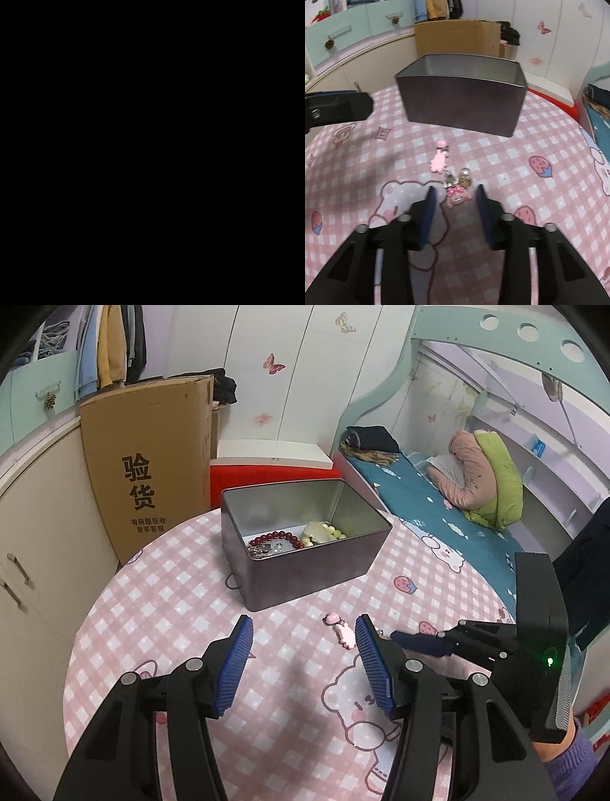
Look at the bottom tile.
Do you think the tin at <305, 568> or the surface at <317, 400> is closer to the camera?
tin at <305, 568>
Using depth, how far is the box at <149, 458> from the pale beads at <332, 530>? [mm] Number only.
688
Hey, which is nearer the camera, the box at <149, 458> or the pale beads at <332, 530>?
pale beads
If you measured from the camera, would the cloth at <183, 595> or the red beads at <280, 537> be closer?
cloth
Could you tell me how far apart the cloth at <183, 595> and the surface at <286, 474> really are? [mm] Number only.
1109
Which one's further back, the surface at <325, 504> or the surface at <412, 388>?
surface at <412, 388>
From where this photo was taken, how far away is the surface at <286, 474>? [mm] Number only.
1190
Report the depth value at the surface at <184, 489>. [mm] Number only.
720
